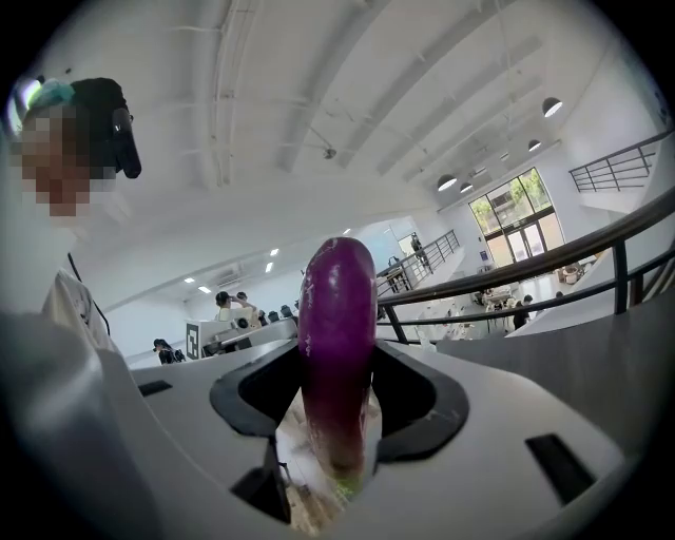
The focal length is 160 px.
[request] Distance between pixel [335, 269] and pixel [259, 151] please
In m, please. Just the number.
[reply] 2.95
[request] does the camera sit more than 4 meters from pixel [249, 141]
(yes/no)
[reply] no
[request] Range to pixel [259, 151]? In m, please. Just the number.
[reply] 2.07
[request] State how much farther from the camera pixel [198, 210] is than pixel [203, 351]. In m, please. Just the number.
[reply] 1.67
[request] Which of pixel [305, 172] and pixel [335, 269] is the camera farther from?
[reply] pixel [305, 172]
